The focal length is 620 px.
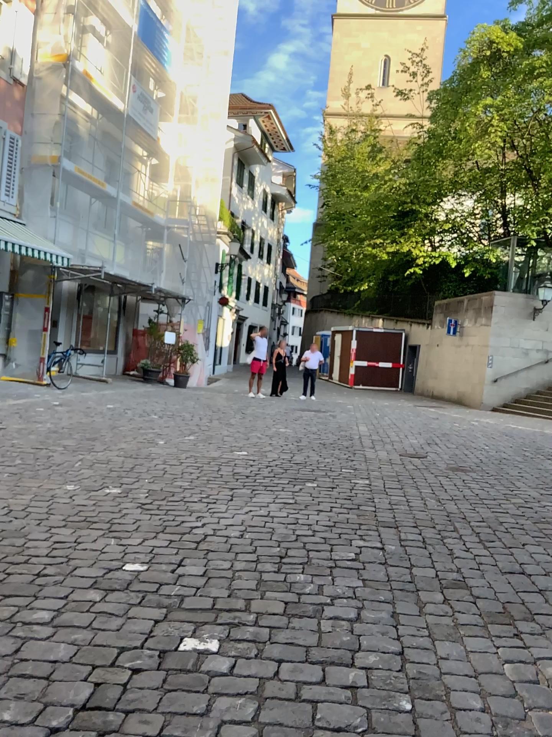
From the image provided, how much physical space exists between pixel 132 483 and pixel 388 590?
2.39 metres

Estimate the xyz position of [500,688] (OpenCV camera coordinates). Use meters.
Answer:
(0.83, 1.21, 2.27)

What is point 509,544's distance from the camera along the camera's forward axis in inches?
158

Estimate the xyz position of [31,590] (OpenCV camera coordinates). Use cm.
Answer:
(-112, 105, 283)

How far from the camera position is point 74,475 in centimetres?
490

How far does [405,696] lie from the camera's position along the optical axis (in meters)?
2.16

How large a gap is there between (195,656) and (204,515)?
1846 millimetres

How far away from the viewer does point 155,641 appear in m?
2.42

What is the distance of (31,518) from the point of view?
3.85 m

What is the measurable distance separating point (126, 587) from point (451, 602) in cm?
158

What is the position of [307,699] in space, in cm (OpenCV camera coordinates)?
(11, 115, 210)

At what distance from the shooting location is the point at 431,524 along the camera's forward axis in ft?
14.3

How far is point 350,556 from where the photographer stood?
3.59 m

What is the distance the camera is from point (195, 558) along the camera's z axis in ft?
11.0

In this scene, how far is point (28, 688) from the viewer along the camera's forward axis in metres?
2.06
